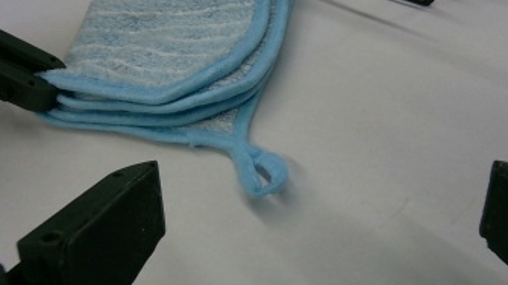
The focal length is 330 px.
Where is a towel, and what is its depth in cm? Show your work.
Location: (173, 53)
Opposite edges: (41, 75), (266, 81)
Apparent span = √((266 − 41)² + (81 − 75)²) = 225 px
True span ≈ 12.8 cm
Distance = focal length × true span ÷ apparent span = 330 × 12.8 ÷ 225 = 18.8 cm
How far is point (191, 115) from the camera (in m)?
0.17
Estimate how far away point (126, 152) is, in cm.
17.8
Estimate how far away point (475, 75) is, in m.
0.17
